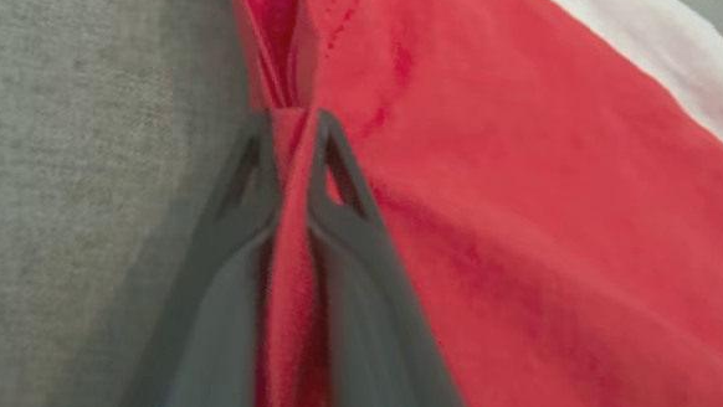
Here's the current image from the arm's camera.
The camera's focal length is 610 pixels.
What's the z-distance of the spot at x=124, y=304 from the camera? No need to be exact. Write numbers in words.
Answer:
ten centimetres
How far is the spot at x=10, y=324 located from the spot at x=338, y=45? No need to be exact. Write numbers in words.
Answer:
eight centimetres
Let me know whether the spot at x=704, y=293 is farther from the camera than 26 centimetres.
Answer:
no
Give me the depth of the spot at x=418, y=149. No need to be exact. Write numbers in words.
Answer:
thirteen centimetres
What is the distance between the spot at x=329, y=14 and the spot at x=704, y=293, measured point to point? No need to be exact. Write numbers in words.
Answer:
twelve centimetres
Which is at a greater distance from the camera, the spot at x=10, y=324 or the spot at x=329, y=14?
Answer:
the spot at x=329, y=14
